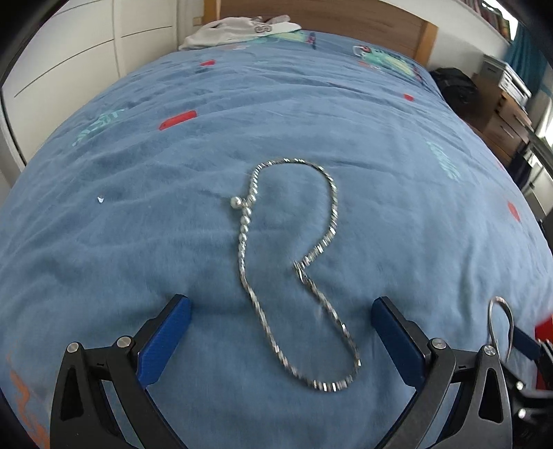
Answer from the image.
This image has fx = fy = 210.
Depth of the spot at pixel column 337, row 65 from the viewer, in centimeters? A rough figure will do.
roughly 48 centimeters
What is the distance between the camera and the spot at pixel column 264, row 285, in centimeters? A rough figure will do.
roughly 11 centimeters
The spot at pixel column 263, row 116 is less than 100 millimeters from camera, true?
nope
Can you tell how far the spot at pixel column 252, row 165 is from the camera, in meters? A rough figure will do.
roughly 0.16 meters
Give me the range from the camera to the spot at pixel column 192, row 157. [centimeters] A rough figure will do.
roughly 16 centimeters
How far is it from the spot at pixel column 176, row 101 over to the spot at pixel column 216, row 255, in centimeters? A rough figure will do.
roughly 25 centimeters
